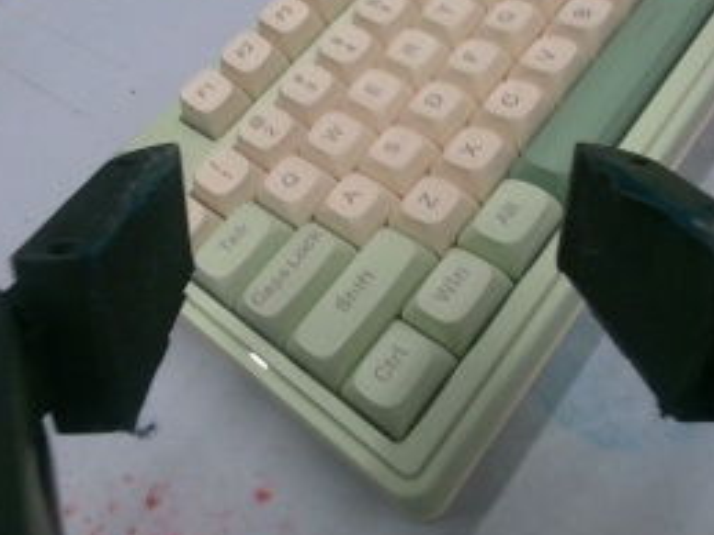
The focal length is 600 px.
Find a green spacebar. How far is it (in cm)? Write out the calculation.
Position in the image: (618, 84)
Opposite edges: (620, 27), (671, 66)
Apparent size = √((671 − 620)² + (66 − 27)²) = 64 px
True size ≈ 1.7 cm
Depth = focal length × true size ÷ apparent size = 600 × 1.7 ÷ 64 = 15.9 cm
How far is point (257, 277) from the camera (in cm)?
15.5
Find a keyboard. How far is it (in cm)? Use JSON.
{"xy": [516, 23], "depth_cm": 17.8}
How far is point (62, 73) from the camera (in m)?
0.29
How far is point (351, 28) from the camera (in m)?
0.19
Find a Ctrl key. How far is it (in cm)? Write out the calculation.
Position in the image: (406, 365)
Opposite edges: (369, 417), (426, 339)
Apparent size = √((426 − 369)² + (417 − 339)²) = 97 px
True size ≈ 2.1 cm
Depth = focal length × true size ÷ apparent size = 600 × 2.1 ÷ 97 = 13.0 cm
